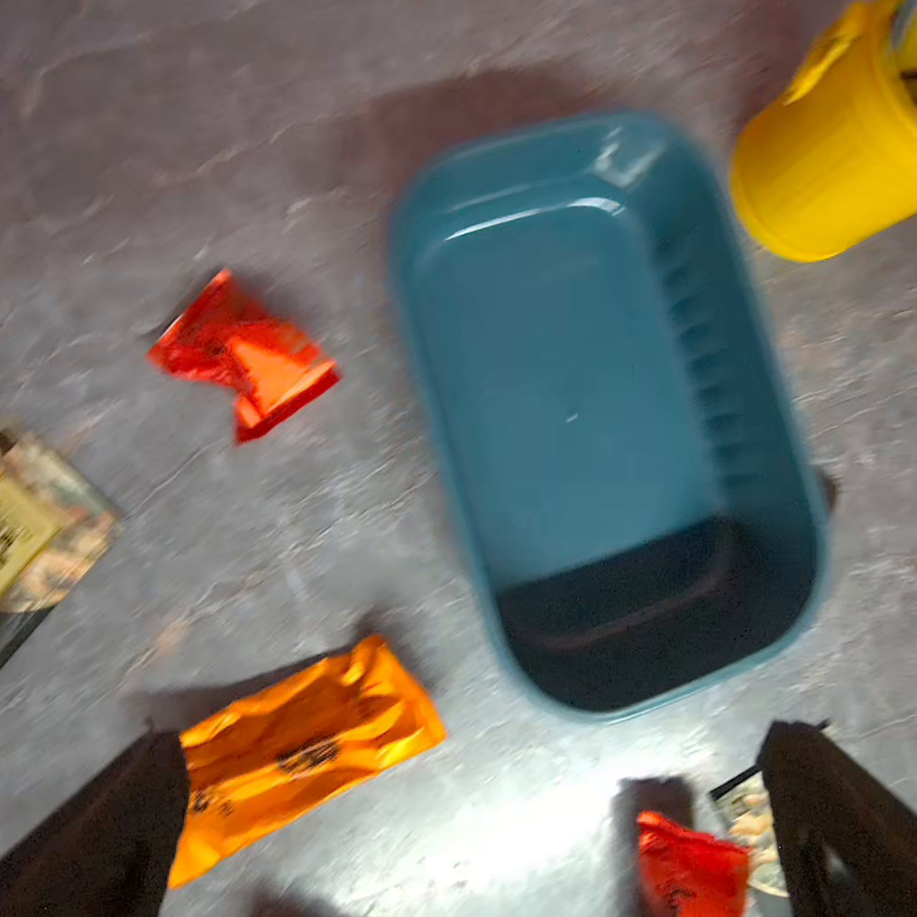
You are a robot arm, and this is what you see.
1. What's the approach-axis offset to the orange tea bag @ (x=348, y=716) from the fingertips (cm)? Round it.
13 cm
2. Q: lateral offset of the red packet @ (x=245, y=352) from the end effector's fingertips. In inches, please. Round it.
4 in to the left
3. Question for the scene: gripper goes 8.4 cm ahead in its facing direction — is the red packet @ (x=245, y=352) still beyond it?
yes
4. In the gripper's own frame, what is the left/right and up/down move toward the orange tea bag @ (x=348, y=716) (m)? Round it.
0.06 m to the left; 0.16 m down
